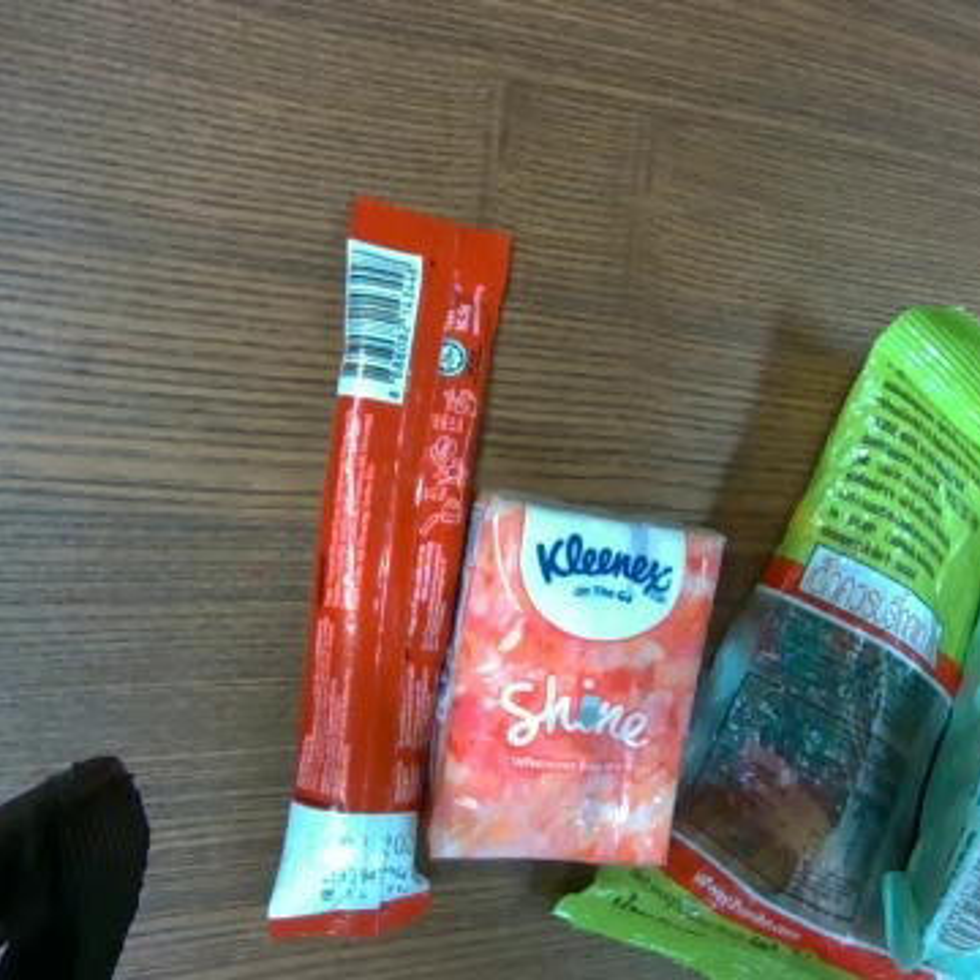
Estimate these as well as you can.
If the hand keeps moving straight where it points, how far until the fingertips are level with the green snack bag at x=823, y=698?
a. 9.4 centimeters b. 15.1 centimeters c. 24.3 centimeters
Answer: a.
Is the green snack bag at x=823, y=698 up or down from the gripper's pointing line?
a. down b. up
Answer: a.
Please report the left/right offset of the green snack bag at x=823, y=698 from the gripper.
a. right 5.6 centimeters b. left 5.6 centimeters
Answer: a.
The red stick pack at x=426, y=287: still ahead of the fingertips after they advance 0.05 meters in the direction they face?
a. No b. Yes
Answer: b.
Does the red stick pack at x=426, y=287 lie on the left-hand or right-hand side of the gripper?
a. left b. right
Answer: a.
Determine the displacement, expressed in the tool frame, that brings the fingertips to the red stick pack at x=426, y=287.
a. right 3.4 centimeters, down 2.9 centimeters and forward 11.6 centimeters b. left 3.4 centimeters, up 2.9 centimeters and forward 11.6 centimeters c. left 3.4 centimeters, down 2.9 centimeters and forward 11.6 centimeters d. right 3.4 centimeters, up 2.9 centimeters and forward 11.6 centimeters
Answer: b.
